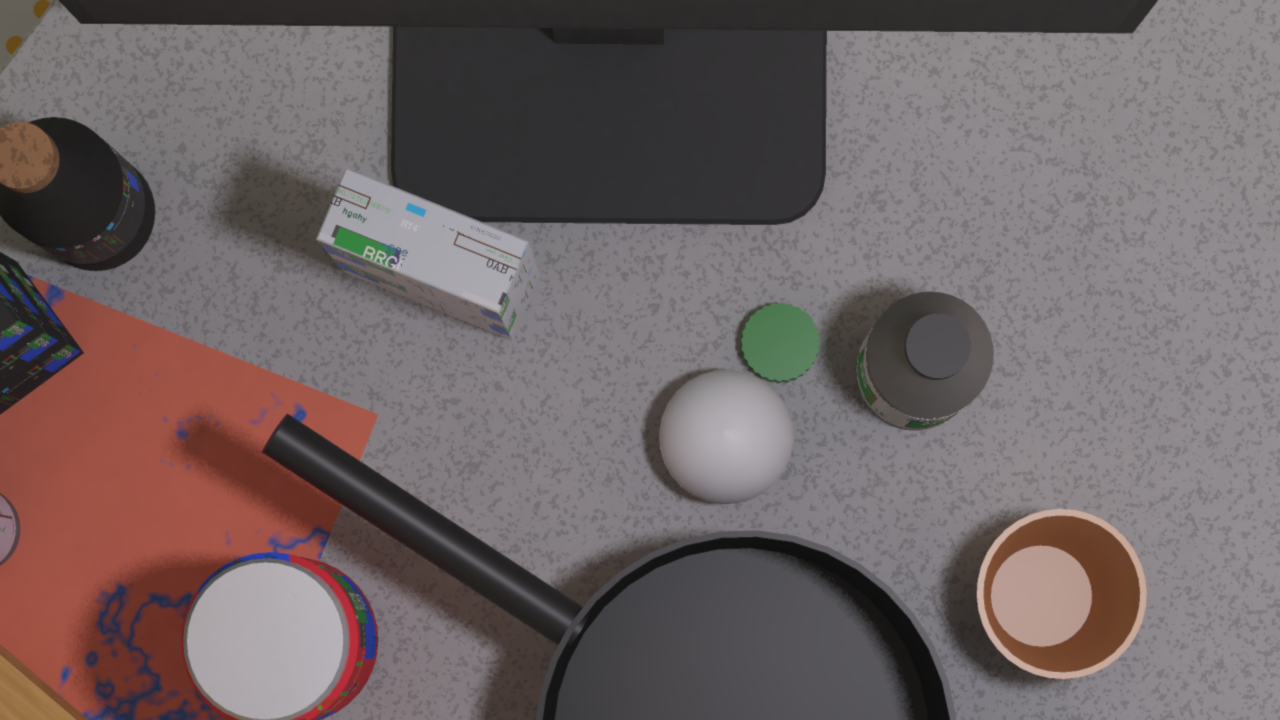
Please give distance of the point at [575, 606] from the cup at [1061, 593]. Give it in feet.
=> 0.9
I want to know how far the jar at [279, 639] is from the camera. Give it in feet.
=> 5.8
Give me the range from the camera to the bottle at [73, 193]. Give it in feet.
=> 5.8
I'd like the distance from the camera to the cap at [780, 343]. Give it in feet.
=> 6.3
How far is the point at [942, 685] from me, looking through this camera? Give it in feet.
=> 5.9
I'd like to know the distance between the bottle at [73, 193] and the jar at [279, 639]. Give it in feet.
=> 0.7
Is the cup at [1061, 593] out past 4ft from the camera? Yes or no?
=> Yes.
